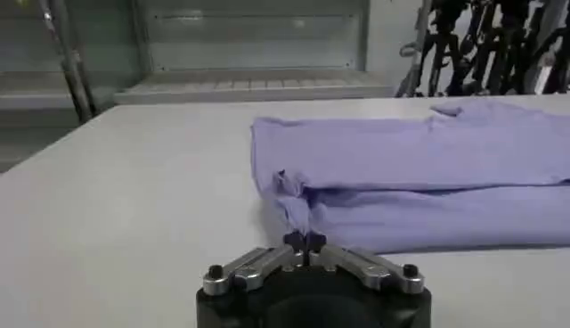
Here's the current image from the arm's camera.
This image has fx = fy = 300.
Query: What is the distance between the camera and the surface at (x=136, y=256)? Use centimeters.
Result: 22.0 cm, roughly.
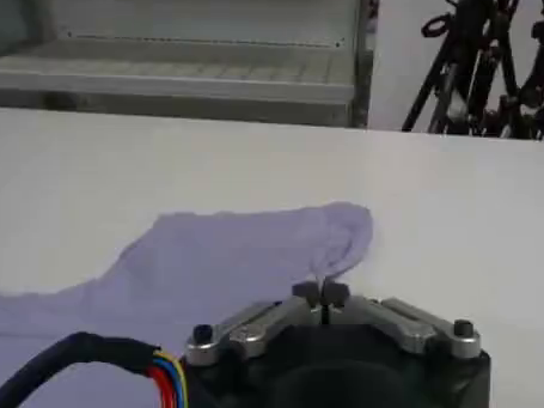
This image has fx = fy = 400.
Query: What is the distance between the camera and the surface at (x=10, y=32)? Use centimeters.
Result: 110.2 cm, roughly.
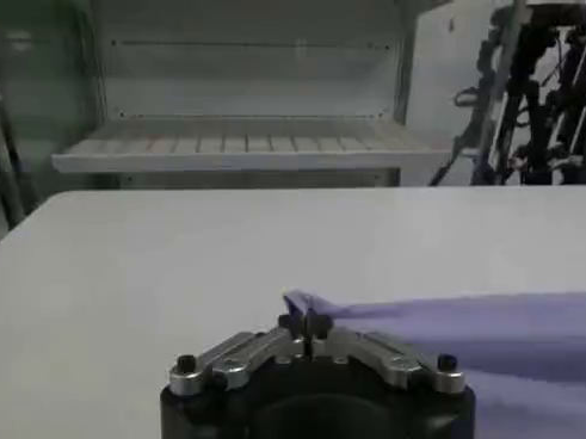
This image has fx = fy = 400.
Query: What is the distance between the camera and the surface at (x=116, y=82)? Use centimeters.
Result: 112.0 cm, roughly.
